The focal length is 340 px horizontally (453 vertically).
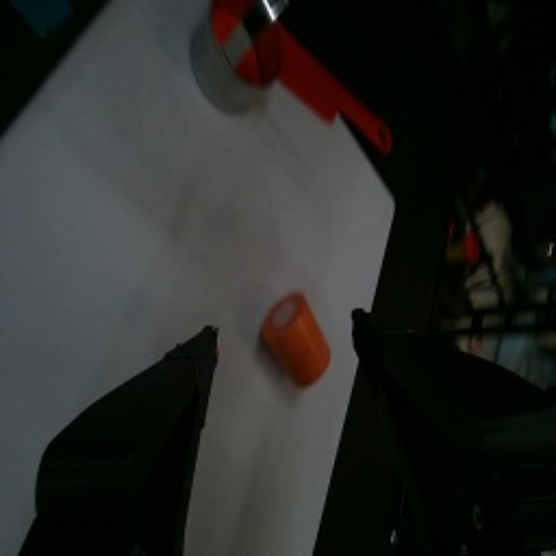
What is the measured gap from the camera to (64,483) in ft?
0.23
